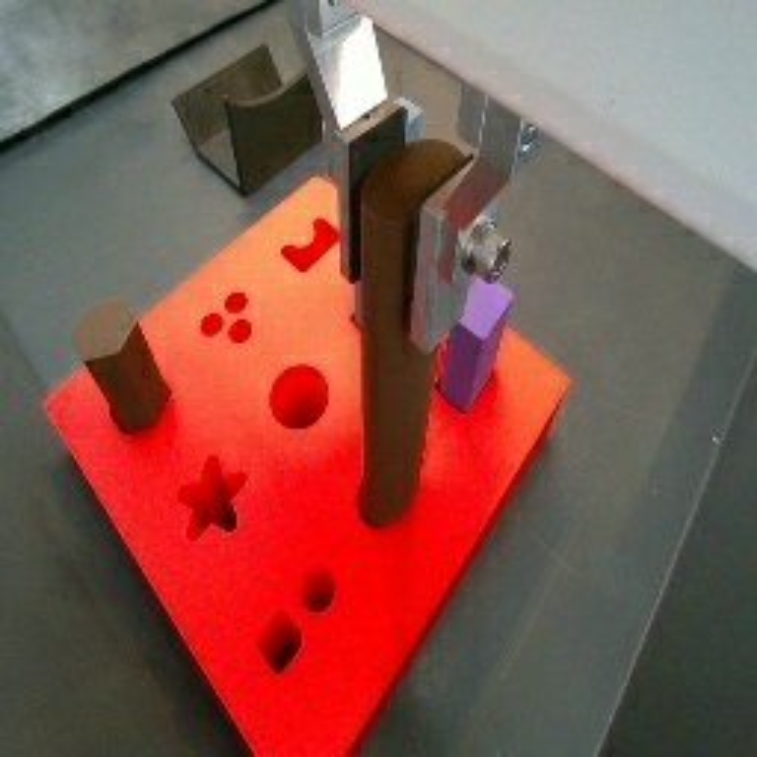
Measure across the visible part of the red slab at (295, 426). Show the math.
True size ~ 22.9 cm
Edges: (178, 287), (443, 602)
Apparent size = sqrt((443 - 178)**2 + (602 - 287)**2) = 412 px
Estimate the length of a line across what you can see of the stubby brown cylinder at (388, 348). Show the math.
True size ~ 14.8 cm
Edges: (366, 518), (416, 143)
Apparent size = sqrt((416 - 366)**2 + (518 - 143)**2) = 378 px
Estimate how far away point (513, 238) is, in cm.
41.8
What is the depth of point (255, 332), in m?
0.300
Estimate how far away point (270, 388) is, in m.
0.281
